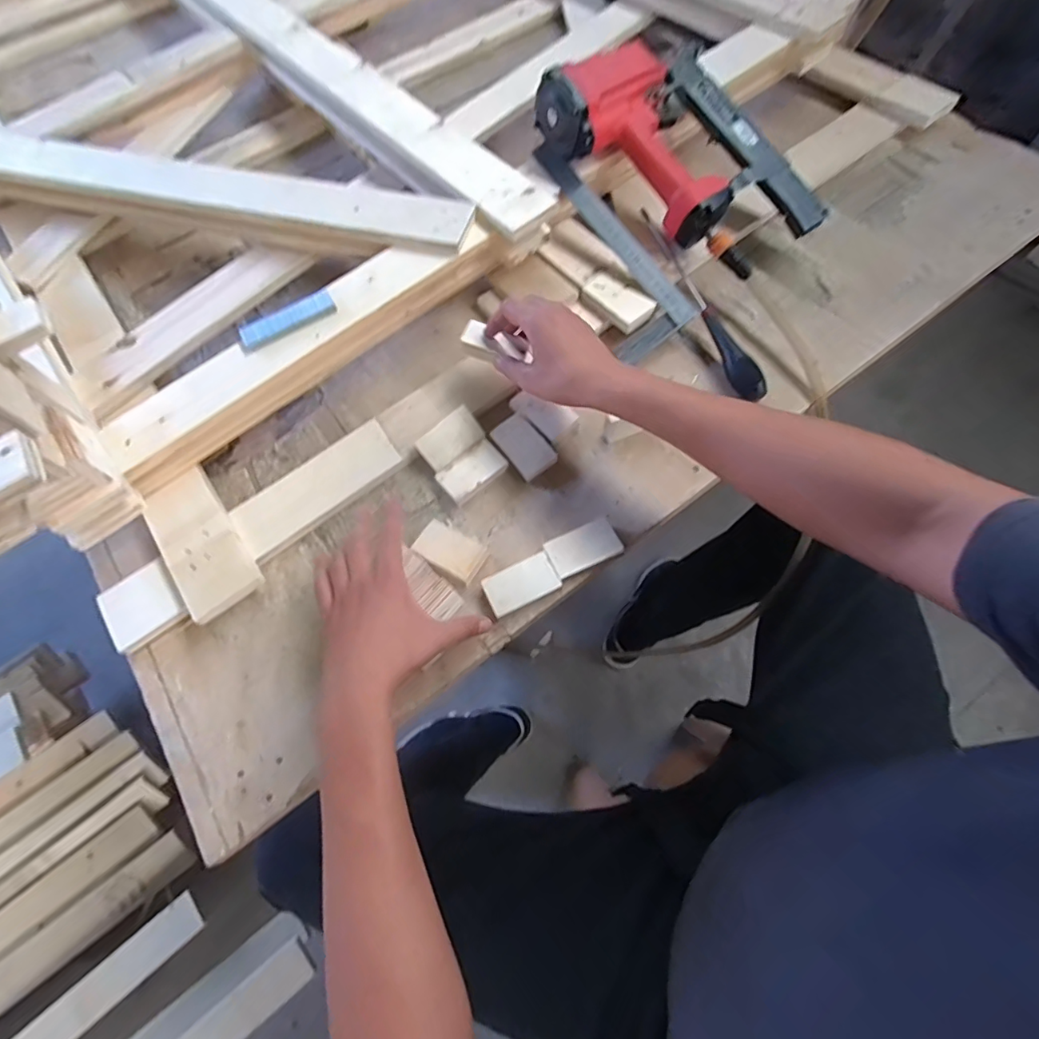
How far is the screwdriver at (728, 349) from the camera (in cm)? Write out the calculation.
Edges: (640, 214), (762, 398)
True size across the view ~ 27.0 cm
Size in pixels = sqrt((762 - 640)**2 + (398 - 214)**2) = 221 px
Focal length ~ 500 px
Distance = focal length * true size / size in pixels = 500 * 27.0 / 221 = 61.1 cm
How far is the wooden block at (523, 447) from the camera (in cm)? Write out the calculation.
Edges: (502, 421), (544, 472)
True size across the view ~ 7.3 cm
Size in pixels = sqrt((544 - 502)**2 + (472 - 421)**2) = 66 px
Distance = focal length * true size / size in pixels = 500 * 7.3 / 66 = 55.3 cm
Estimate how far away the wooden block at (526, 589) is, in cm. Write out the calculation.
Edges: (487, 601), (554, 568)
True size across the view ~ 7.4 cm
Size in pixels = sqrt((554 - 487)**2 + (601 - 568)**2) = 75 px
Distance = focal length * true size / size in pixels = 500 * 7.4 / 75 = 49.3 cm
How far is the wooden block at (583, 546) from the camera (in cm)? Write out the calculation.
Edges: (550, 563), (616, 532)
True size across the view ~ 7.3 cm
Size in pixels = sqrt((616 - 550)**2 + (563 - 532)**2) = 73 px
Distance = focal length * true size / size in pixels = 500 * 7.3 / 73 = 50.0 cm
